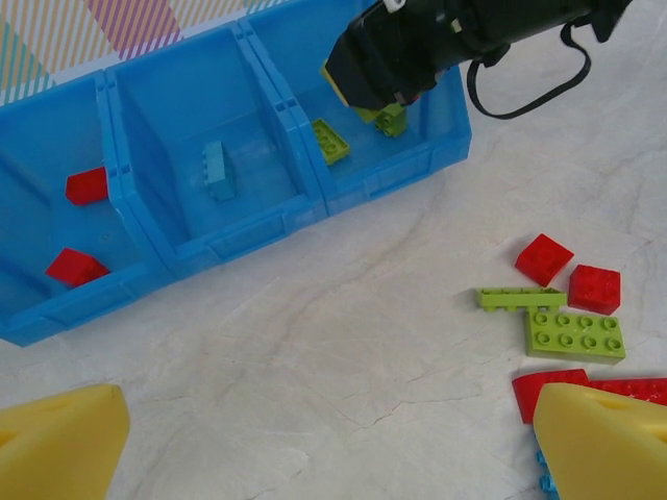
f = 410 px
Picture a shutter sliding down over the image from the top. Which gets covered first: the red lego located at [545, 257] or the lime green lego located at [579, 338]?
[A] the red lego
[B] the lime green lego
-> [A] the red lego
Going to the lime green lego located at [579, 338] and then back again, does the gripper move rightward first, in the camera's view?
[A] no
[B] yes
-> [B] yes
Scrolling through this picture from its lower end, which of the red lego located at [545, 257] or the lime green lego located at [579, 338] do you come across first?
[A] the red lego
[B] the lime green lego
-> [B] the lime green lego
